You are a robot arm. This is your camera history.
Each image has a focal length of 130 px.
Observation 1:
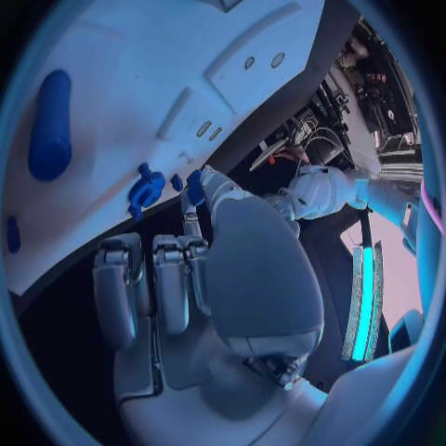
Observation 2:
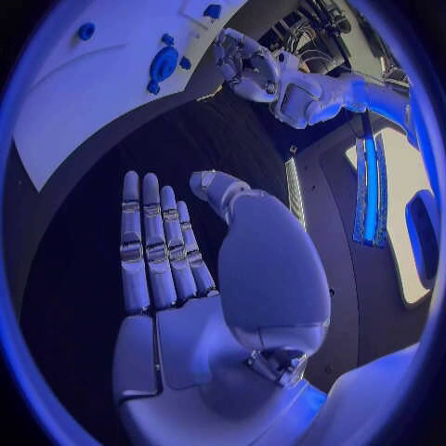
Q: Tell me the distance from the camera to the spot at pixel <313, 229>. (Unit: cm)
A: 142.3 cm.
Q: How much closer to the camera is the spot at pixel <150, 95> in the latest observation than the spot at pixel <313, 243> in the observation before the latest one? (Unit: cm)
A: 168.6 cm.
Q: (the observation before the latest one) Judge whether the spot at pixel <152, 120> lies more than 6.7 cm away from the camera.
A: Yes.
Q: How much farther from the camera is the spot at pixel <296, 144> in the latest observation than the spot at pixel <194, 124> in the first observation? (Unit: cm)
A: 204.2 cm.
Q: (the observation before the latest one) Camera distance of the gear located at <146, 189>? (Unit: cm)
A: 15.5 cm.
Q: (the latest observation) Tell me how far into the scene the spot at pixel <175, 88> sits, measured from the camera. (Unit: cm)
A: 25.3 cm.
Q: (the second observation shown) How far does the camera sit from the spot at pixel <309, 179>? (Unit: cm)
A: 178.8 cm.
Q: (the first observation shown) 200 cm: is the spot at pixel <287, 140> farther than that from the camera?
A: No.
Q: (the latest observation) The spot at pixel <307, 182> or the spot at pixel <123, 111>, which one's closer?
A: The spot at pixel <123, 111>.
